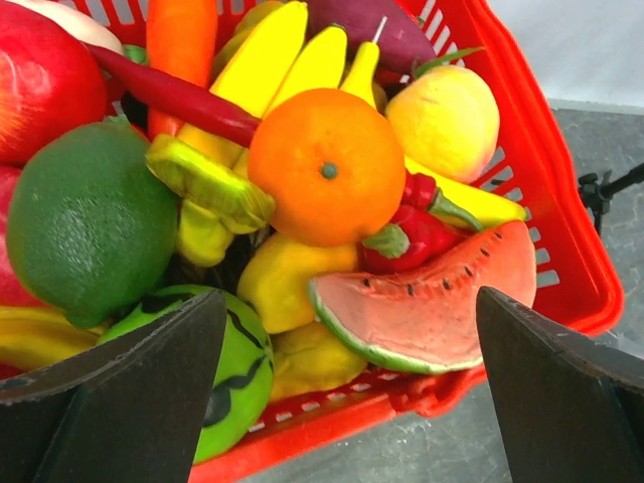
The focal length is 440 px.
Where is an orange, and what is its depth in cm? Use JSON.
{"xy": [325, 163], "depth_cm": 18.0}
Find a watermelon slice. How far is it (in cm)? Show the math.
Location: (399, 316)
Endpoints: (420, 268), (449, 370)
Apparent span = √((449 - 420)² + (370 - 268)²) = 106 px
True span ≈ 5.4 cm
Depth = focal length × true span / apparent span = 440 × 5.4 / 106 = 22.4 cm
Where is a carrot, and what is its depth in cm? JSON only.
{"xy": [180, 20], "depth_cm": 26.2}
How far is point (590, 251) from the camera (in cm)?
27.1
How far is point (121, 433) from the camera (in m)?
0.08
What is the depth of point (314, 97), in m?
0.19
